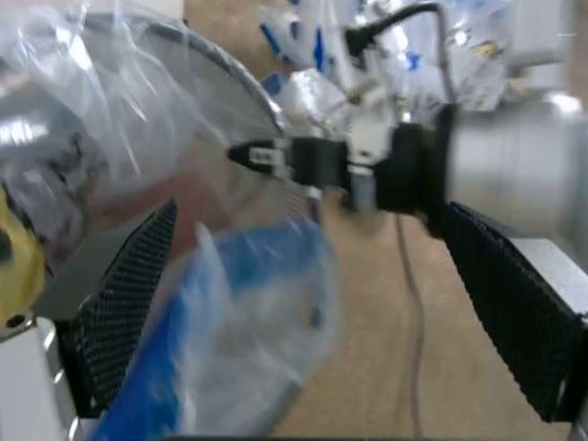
how far the spot at pixel <329, 160> from the spot at pixel <370, 261>
a: 89.0 cm
b: 46.9 cm
b: 46.9 cm
Guess how far the spot at pixel <366, 197> is from the lens.
a: 132.3 cm
b: 24.8 cm
c: 43.3 cm
d: 75.7 cm
b: 24.8 cm
Give me the direct distance from the spot at pixel <441, 319> to the spot at pixel <381, 181>.
a: 147.1 cm
b: 89.1 cm
c: 243.0 cm
d: 53.9 cm
d: 53.9 cm
The spot at pixel <399, 397> and the spot at pixel <441, 319>: how much farther off is the second one?
a: 9.2 cm
b: 5.3 cm
a: 9.2 cm
What's the camera's distance to the spot at pixel <329, 160>?
a: 24.9 cm
b: 40.4 cm
c: 9.5 cm
d: 15.4 cm
a: 24.9 cm
distance camera the spot at pixel <381, 181>
a: 39.6 cm
b: 65.3 cm
c: 14.6 cm
d: 24.0 cm
d: 24.0 cm
Please report the distance between the lens and the spot at pixel <370, 261>.
a: 69.1 cm
b: 118.4 cm
a: 69.1 cm
Please report the distance between the lens and the spot at pixel <343, 414>.
a: 56.4 cm
b: 97.8 cm
a: 56.4 cm
